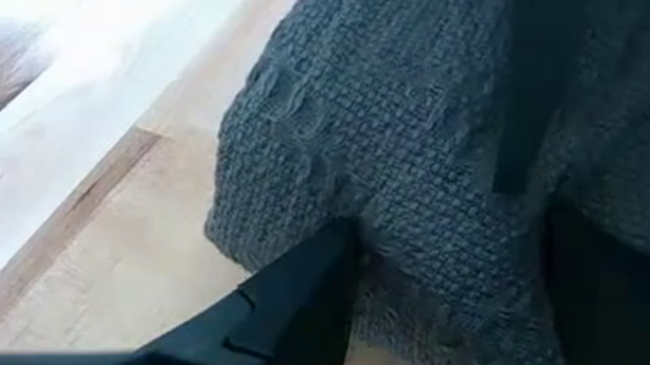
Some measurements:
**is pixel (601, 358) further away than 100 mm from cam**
No.

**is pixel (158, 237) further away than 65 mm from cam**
Yes.

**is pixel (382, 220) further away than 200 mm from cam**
No.

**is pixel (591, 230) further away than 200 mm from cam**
No.

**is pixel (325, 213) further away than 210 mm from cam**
No.

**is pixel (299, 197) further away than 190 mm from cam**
No.

